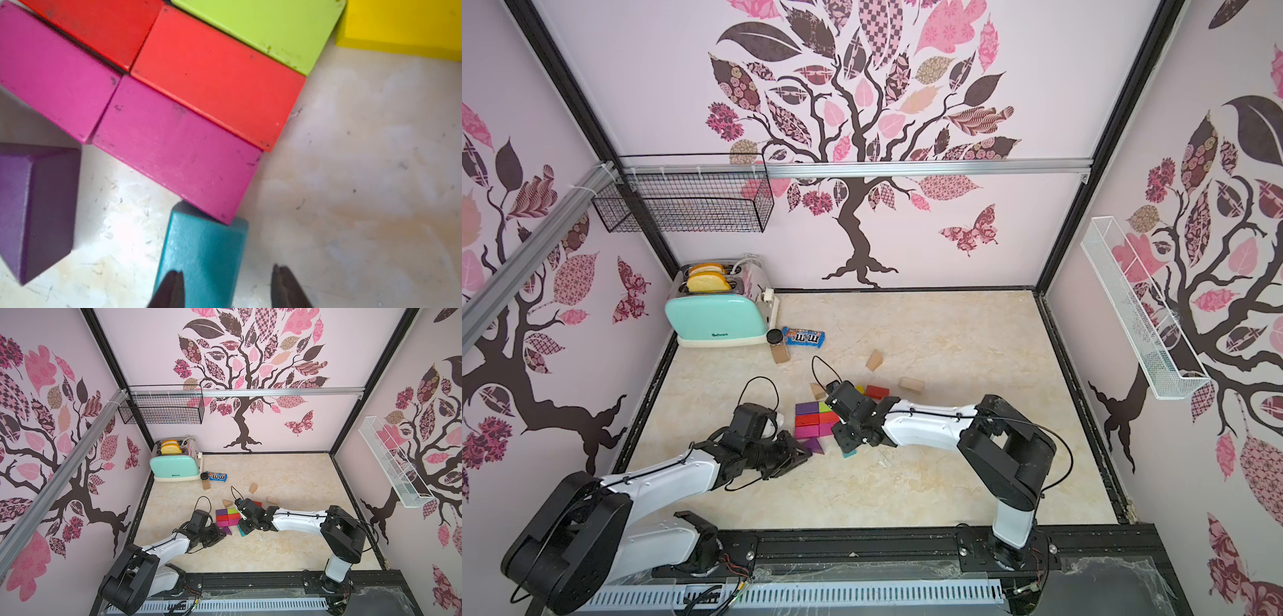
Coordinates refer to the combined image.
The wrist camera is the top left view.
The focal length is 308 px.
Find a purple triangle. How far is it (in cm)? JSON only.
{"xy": [21, 203], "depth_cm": 10.5}
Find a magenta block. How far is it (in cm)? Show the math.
Position in the image: (45, 69)
Opposite edges: (23, 102), (66, 39)
Span in the image = sqrt((66 - 23)**2 + (102 - 39)**2) = 76 px
Actual span ~ 2.9 cm
Depth = focal length * actual span / span in the image = 308 * 2.9 / 76 = 11.8 cm
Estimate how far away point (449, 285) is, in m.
0.119
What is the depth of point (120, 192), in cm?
13.3
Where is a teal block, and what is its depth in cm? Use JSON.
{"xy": [206, 250], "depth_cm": 11.4}
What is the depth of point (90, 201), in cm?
13.4
